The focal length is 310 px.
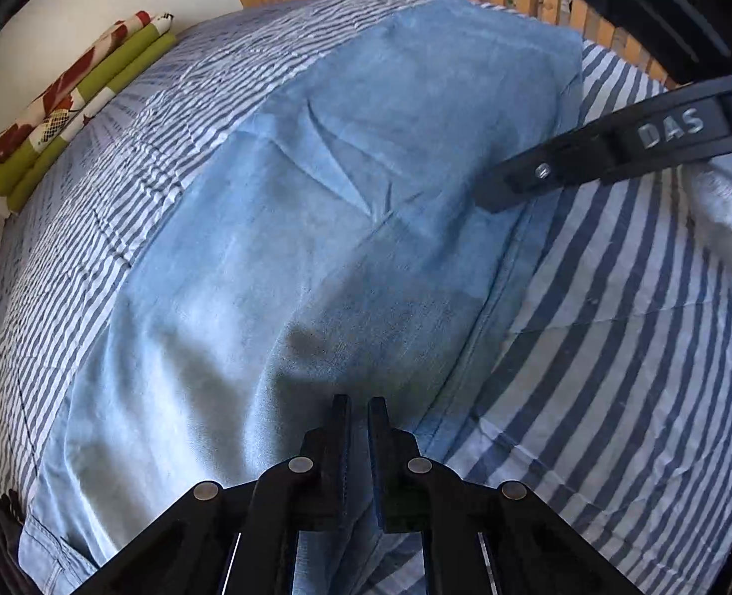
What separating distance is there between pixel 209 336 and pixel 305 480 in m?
0.11

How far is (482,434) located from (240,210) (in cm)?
18.7

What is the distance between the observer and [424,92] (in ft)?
0.65

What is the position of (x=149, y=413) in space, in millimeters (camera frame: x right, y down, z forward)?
(-131, 68, 142)

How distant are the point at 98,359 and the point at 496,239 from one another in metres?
0.28

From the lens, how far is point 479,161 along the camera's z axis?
0.17 metres

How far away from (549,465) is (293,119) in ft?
0.91

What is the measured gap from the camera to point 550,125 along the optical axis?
0.17m

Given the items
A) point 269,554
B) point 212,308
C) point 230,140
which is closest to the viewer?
point 269,554

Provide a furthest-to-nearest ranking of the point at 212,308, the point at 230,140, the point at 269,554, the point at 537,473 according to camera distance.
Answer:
the point at 230,140
the point at 212,308
the point at 537,473
the point at 269,554

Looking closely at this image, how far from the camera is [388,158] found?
0.17 metres

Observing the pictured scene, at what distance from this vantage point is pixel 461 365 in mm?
136

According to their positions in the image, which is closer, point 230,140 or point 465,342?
point 465,342

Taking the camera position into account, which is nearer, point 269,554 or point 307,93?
point 269,554

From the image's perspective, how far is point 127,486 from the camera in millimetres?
128

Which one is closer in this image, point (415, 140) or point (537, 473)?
point (537, 473)

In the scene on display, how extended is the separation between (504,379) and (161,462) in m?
0.20

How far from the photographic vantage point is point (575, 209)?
166mm

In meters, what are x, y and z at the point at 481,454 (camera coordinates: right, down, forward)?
(0.056, 0.074, 0.125)

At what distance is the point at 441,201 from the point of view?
0.16 m

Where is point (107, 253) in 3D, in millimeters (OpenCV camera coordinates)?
(-240, -48, 210)

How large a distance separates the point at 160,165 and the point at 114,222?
7.5 centimetres

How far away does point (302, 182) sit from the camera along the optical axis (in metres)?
0.18
